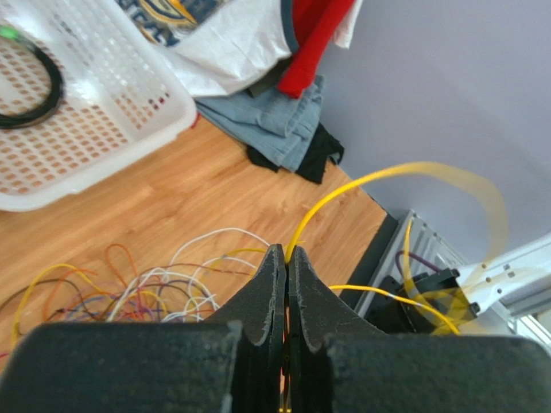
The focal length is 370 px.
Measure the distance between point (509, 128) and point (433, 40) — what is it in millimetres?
196

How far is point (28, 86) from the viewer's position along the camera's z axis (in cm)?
46.1

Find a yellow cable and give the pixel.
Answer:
[348,184]

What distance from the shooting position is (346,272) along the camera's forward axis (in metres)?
0.589

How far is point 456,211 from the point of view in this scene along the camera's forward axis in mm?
737

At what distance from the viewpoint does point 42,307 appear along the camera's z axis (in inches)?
14.30

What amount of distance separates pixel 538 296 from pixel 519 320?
71 mm

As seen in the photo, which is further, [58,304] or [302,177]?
[302,177]

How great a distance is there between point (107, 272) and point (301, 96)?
0.443 metres

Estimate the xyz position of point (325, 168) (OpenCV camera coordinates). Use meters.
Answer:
(0.094, -0.072, 0.699)

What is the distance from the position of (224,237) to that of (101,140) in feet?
0.666

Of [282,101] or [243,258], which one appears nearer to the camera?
[243,258]

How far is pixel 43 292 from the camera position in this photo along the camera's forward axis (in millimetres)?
371

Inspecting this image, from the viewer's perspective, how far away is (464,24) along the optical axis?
1.833 ft

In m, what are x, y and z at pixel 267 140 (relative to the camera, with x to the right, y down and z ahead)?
(-0.012, -0.110, 0.627)

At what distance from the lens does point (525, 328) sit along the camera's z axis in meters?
0.739

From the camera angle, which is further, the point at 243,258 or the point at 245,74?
the point at 245,74

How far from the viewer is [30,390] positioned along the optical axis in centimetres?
3.0
